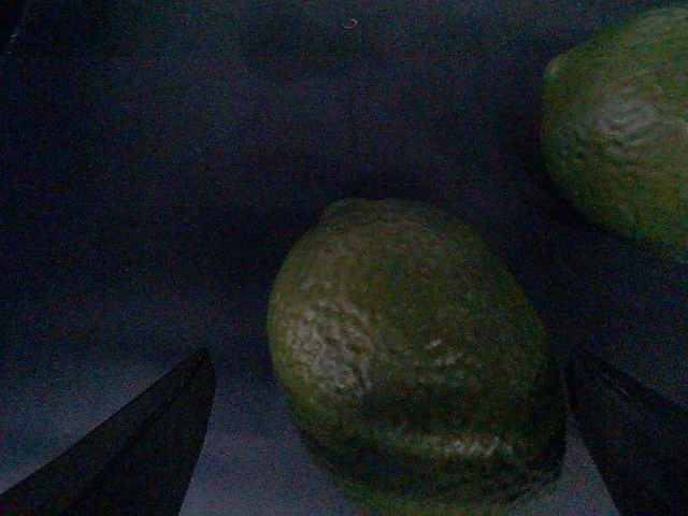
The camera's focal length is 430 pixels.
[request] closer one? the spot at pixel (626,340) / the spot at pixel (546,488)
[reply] spot at pixel (546,488)
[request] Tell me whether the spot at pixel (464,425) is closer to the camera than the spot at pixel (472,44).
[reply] Yes
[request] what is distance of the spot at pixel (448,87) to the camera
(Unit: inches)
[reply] 6.2
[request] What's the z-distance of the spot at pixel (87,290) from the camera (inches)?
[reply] 5.7
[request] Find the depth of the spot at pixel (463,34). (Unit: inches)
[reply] 6.5
